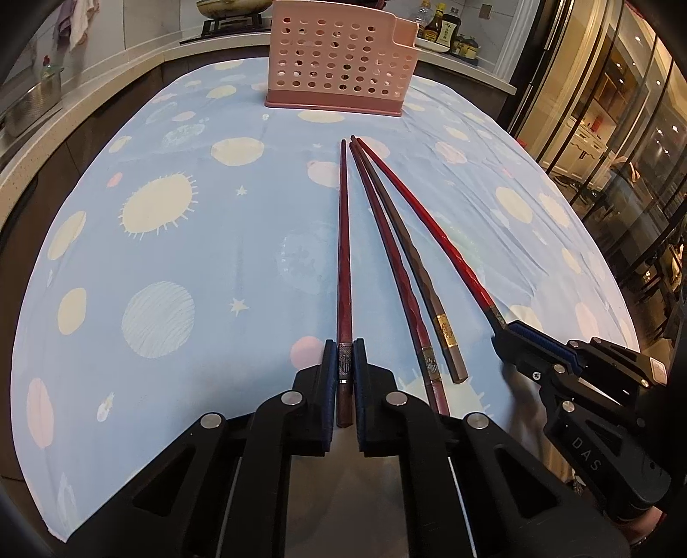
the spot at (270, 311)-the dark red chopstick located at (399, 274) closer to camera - the spot at (270, 311)
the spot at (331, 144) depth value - 22.8 centimetres
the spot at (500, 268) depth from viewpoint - 17.7 centimetres
